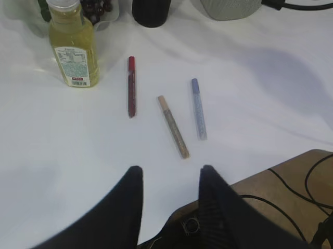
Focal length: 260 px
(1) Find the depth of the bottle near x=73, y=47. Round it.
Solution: ~15 in
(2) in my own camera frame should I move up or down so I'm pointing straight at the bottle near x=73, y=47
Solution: up
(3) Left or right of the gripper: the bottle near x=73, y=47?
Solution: left
